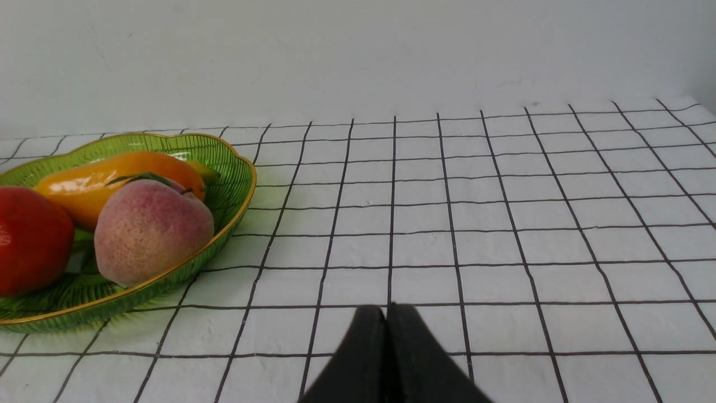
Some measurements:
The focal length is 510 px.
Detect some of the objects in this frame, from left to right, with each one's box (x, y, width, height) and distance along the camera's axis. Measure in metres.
- red tomato: [0, 186, 74, 111]; 0.349 m
- green basket: [0, 133, 257, 200]; 0.365 m
- orange-yellow fruit: [34, 151, 171, 81]; 0.391 m
- pink peach: [94, 179, 120, 108]; 0.330 m

